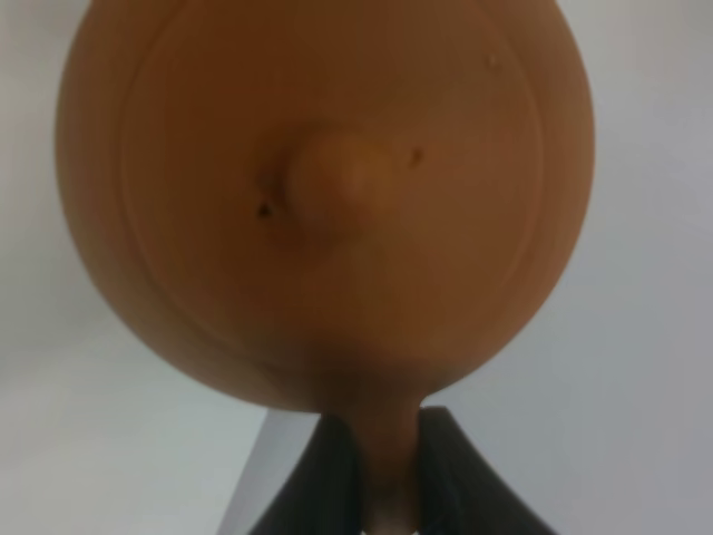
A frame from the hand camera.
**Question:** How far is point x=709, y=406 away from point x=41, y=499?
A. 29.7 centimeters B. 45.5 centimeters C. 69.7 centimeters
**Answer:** A.

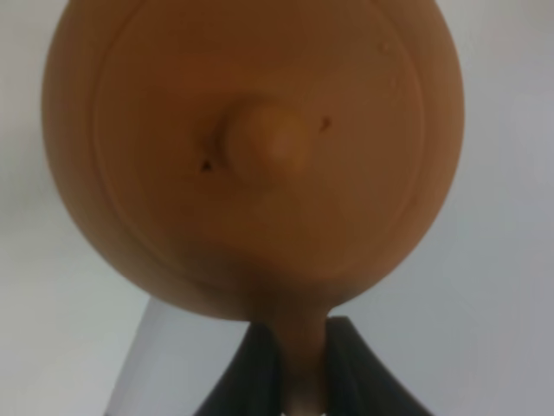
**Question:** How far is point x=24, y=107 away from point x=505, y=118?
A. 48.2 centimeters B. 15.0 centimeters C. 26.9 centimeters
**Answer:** C.

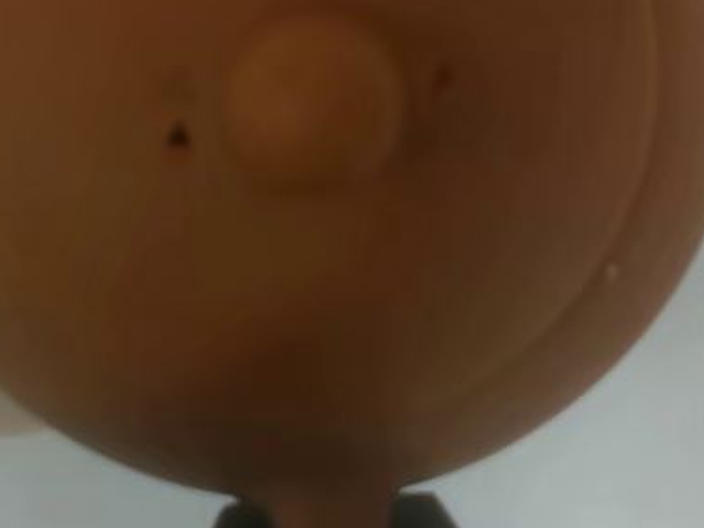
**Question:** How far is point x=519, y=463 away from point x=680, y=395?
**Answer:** 3.0 centimeters

